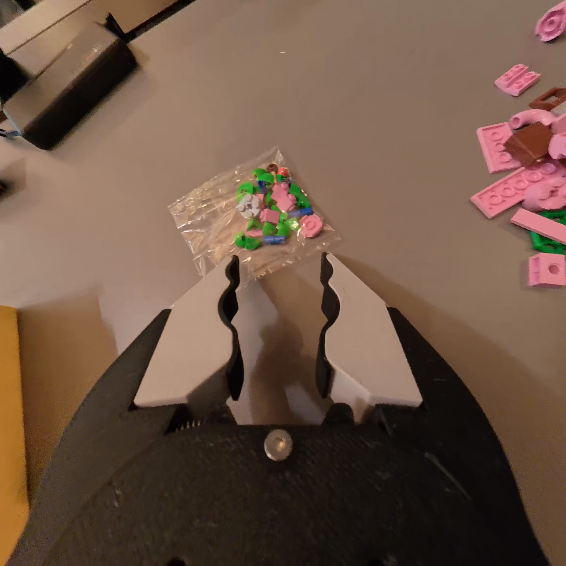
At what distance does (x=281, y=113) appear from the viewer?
0.615ft

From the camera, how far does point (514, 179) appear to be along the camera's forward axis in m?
0.14

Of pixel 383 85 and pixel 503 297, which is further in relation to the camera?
pixel 383 85

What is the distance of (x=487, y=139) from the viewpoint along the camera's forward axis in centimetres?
14.7

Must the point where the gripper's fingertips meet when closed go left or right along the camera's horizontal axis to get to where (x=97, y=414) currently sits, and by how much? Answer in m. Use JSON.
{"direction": "left", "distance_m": 0.046}

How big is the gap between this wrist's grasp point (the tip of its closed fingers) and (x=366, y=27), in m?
0.20

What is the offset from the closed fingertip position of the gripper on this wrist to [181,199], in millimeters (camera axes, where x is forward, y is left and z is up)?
(36, 80, 52)

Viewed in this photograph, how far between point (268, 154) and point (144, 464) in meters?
0.19

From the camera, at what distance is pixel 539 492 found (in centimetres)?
10.7

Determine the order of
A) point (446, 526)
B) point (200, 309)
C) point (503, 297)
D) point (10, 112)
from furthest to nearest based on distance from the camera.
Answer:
point (10, 112), point (503, 297), point (200, 309), point (446, 526)

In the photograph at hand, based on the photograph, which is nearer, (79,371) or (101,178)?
(79,371)

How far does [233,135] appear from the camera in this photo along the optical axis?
0.632 ft

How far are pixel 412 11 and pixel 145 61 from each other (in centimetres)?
24.3

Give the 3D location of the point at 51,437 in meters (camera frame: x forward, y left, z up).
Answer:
(0.162, 0.158, -0.106)

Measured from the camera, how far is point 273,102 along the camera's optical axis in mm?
192

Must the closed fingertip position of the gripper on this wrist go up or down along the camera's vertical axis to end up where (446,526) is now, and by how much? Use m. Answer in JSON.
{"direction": "down", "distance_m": 0.055}

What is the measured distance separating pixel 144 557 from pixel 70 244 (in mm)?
239

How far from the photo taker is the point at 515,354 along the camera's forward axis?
4.75 inches

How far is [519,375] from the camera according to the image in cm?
11.8

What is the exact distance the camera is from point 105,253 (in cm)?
19.1

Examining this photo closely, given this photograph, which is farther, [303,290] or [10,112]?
[10,112]

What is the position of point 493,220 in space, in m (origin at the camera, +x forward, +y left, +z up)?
(0.137, -0.122, 0.036)

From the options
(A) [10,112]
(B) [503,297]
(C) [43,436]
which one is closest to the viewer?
(B) [503,297]

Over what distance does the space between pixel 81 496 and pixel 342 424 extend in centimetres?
5.5

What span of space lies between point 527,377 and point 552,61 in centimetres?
19.7

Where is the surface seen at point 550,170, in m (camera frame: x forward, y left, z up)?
(0.132, -0.148, 0.062)

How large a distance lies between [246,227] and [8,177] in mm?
268
